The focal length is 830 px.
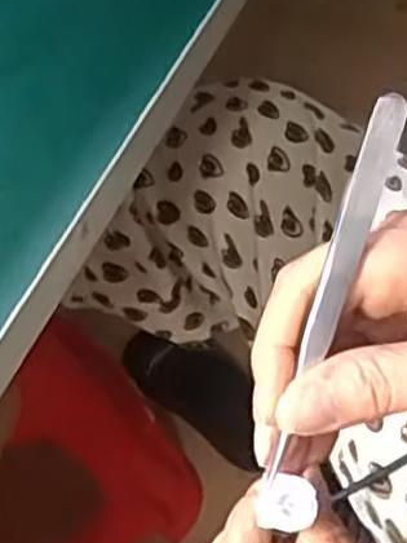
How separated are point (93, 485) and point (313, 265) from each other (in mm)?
688

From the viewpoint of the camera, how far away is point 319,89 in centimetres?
133.5

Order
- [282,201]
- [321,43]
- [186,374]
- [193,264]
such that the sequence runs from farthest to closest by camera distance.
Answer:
[321,43], [186,374], [193,264], [282,201]

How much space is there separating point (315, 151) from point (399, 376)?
0.311m

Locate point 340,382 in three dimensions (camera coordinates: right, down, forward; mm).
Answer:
(41, 33, 254)

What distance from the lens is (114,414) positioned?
91.9 centimetres

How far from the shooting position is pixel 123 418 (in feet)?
3.056

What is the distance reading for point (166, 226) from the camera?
595 mm

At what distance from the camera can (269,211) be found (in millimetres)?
547

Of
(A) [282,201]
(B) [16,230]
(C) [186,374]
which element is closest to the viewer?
(B) [16,230]

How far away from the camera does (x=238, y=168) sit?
55.4 centimetres

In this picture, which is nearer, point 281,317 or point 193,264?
point 281,317

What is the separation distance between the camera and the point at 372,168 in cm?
54.2

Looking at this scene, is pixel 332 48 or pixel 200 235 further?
pixel 332 48

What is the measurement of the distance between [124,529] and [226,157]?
0.522 m

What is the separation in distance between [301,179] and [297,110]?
0.054m

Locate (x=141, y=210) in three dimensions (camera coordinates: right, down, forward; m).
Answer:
(-0.044, -0.044, 0.592)

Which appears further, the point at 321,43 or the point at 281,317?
the point at 321,43

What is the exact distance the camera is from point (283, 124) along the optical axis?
552 mm

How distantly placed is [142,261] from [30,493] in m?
0.356

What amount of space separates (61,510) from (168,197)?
42.8 centimetres

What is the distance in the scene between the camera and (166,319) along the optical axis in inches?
24.82

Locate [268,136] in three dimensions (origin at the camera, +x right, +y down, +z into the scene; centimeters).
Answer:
(4.3, -9.0, 55.1)
